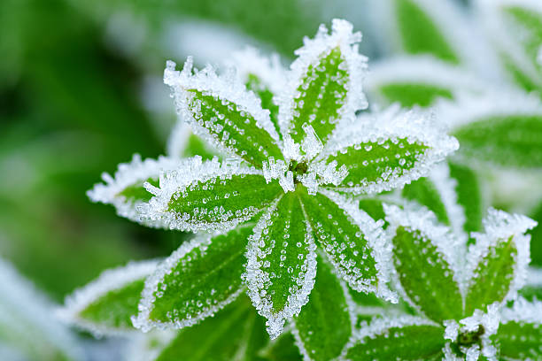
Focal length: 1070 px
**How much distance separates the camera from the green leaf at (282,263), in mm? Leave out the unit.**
122

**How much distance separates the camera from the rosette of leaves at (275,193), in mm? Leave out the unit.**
126

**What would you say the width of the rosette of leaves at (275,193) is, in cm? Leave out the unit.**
3.7

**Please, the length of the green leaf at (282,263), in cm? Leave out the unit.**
1.7

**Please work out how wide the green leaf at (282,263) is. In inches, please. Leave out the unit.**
0.3

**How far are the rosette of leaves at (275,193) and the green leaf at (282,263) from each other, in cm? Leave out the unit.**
0.9

